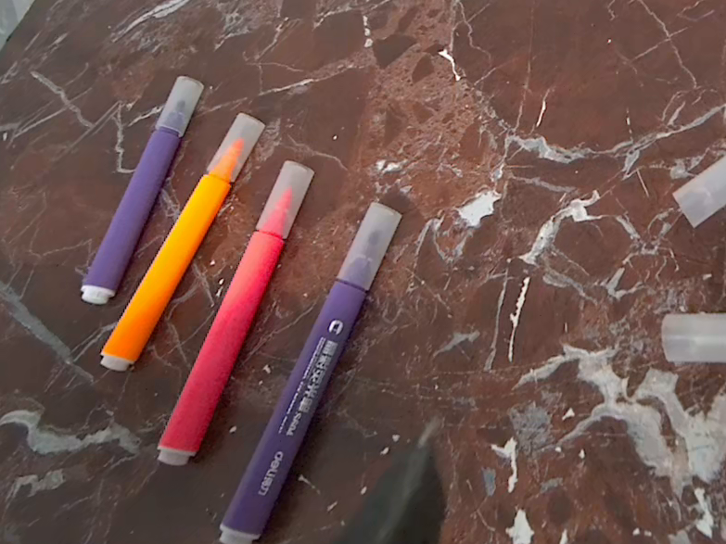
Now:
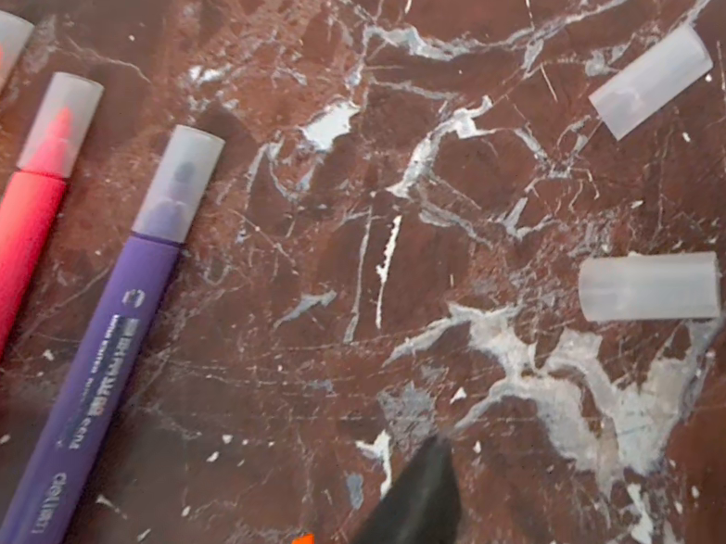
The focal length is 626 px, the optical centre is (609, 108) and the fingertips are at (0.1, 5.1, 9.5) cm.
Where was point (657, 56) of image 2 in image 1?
[725, 166]
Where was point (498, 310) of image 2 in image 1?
[600, 352]
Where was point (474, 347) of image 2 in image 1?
[581, 379]
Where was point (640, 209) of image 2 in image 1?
[709, 281]
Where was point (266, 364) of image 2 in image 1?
[426, 383]
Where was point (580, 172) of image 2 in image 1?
[665, 250]
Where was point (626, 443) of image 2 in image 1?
[694, 457]
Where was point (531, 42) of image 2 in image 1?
[630, 151]
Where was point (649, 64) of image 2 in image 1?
[718, 171]
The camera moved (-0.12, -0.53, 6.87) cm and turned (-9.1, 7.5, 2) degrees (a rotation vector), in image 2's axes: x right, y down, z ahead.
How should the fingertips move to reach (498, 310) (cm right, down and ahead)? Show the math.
In image 1: (600, 352)
Lens distortion: small, but non-square pixels can throw off triangulation
Depth ≈ 18.1 cm
Right of the camera ≈ -3.2 cm
Down from the camera ≈ 5.5 cm
From the fingertips = (right, down, depth) − fingertips = (-3.2, 5.5, 18.1) − (0.1, 5.1, 9.5) = (-3.3, 0.4, 8.6) cm
Would closing now pinch that exact spot? no
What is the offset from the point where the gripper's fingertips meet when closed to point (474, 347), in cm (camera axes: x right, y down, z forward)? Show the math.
In image 1: (581, 379)
Lens distortion: small, but non-square pixels can throw off triangulation
Depth ≈ 17.9 cm
Right of the camera ≈ -3.9 cm
Down from the camera ≈ 6.4 cm
From the fingertips = (right, down, depth) − fingertips = (-3.9, 6.4, 17.9) − (0.1, 5.1, 9.5) = (-4.0, 1.3, 8.4) cm
Would closing now pinch that exact spot? no
